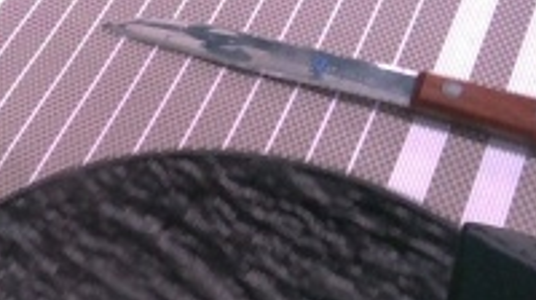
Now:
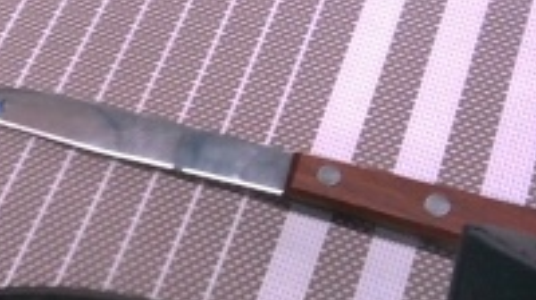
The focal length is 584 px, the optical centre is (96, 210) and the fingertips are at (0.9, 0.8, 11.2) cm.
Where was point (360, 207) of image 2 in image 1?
[479, 116]
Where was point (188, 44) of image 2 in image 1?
out of view
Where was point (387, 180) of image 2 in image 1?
[502, 95]
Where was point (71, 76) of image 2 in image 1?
[221, 12]
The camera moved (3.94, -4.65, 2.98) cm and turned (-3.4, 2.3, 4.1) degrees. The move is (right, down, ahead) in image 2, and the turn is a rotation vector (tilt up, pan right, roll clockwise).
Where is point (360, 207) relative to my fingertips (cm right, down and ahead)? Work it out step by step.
In image 1: (479, 116)
Lens distortion: small
Without the rotation = (479, 116) rotated by (3.4, -2.3, -4.1) degrees = (442, 57)
Disparity in y = 57 - 207 = -150 px
Pixels from centre = 57 - 210 = -153 px
Depth = (focal length * move down - pixels from centre * move ahead) / disparity = (584 * (-4.65) - (-153) * 2.98) / (-150) = (-2715.6 - (-455.94)) / (-150) = -2259.66 / (-150) = 15.1 cm
Right of the camera = (x - centre x) * depth / focal length = (360 - 96) * 15.1 / 584 = 6.8 cm
Down from the camera = (y - centre y) * depth / focal length = (207 - 210) * 15.1 / 584 = -0.1 cm
From the fingertips = (right, down, depth) - fingertips = (6.8, -0.1, 15.1) - (0.9, 0.8, 11.2) = (5.9, -0.9, 3.9) cm
Between the fingers? no
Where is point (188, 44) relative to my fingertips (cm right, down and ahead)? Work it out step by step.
In image 1: out of view, so can't triangulate
Depth: about 17.9 cm
Right of the camera = (x - centre x) * depth / focal length = (188 - 96) * 17.9 / 584 = 2.8 cm
Down from the camera = (y - centre y) * depth / focal length = (44 - 210) * 17.9 / 584 = -5.1 cm
From the fingertips = (right, down, depth) - fingertips = (2.8, -5.1, 17.9) - (0.9, 0.8, 11.2) = (1.9, -5.9, 6.7) cm
Between the fingers? no
